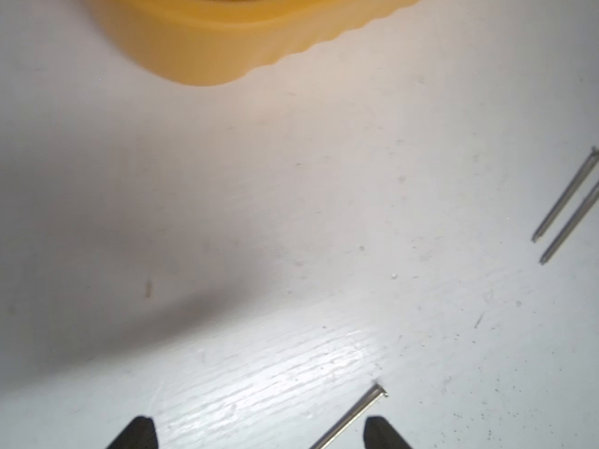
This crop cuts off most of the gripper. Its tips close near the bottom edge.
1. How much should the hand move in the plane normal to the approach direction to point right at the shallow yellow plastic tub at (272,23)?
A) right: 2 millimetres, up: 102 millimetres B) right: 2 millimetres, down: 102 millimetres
A
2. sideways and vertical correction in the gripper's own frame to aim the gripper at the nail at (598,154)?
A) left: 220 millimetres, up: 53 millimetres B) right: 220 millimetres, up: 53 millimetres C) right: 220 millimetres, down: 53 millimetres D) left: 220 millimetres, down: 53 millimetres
B
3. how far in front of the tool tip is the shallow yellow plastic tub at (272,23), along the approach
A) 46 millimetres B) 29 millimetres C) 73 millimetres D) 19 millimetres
B
